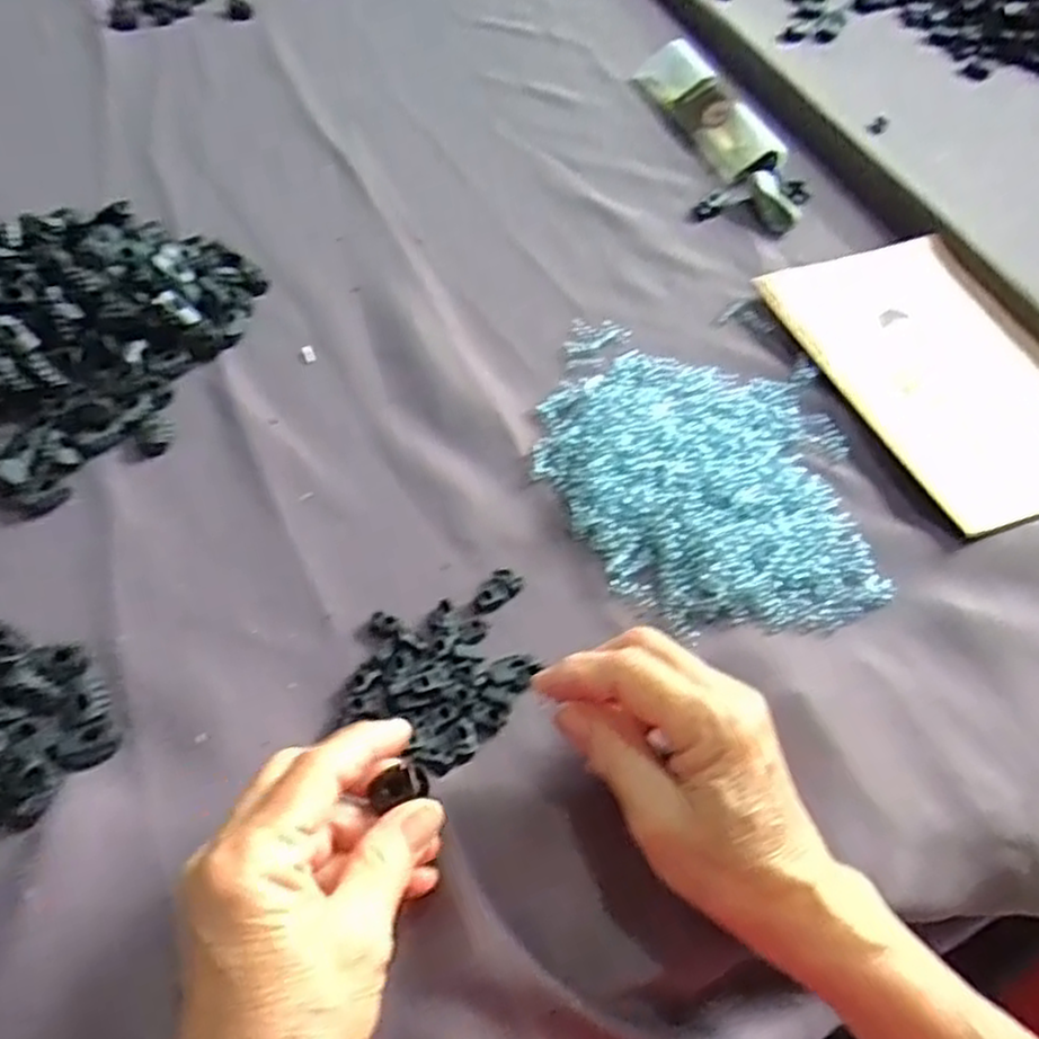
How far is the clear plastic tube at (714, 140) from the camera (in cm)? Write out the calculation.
Edge pixels: (683, 38), (769, 233)
Physical size ~ 15.7 cm
Size in pixels = sqrt((769 - 683)**2 + (233 - 38)**2) = 213 px
Focal length ~ 860 px
Distance from the camera = focal length * physical size / size in pixels = 860 * 15.7 / 213 = 63.4 cm
